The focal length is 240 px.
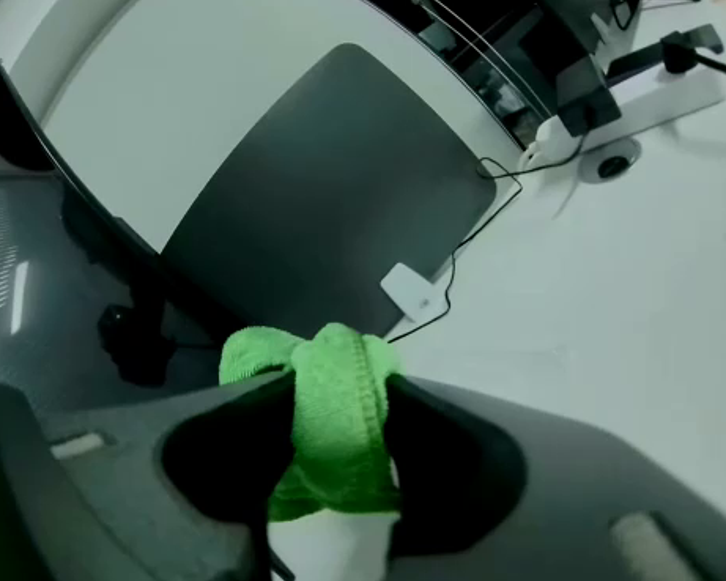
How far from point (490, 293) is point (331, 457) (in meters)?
0.178

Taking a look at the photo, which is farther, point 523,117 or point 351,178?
point 523,117

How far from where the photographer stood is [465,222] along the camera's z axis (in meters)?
0.250

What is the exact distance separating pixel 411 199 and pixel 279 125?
15.3cm

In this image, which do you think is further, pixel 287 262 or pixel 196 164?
pixel 196 164

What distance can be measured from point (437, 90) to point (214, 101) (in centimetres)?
44.6

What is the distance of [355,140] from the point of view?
0.204m

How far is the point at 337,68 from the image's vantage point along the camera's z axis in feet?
0.581

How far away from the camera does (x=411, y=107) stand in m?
0.202

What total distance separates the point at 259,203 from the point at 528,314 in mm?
247

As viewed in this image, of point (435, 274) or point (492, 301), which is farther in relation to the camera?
point (435, 274)

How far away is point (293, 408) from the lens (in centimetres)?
9.1

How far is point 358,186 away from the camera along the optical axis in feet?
0.716

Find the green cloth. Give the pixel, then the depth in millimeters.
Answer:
(336, 381), 90 millimeters

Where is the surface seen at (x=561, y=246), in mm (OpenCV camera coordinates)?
(157, -30, 157)

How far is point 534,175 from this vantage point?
0.231 meters

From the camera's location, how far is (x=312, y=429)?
8.5 cm

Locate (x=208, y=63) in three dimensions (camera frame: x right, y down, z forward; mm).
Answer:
(-308, -449, 291)
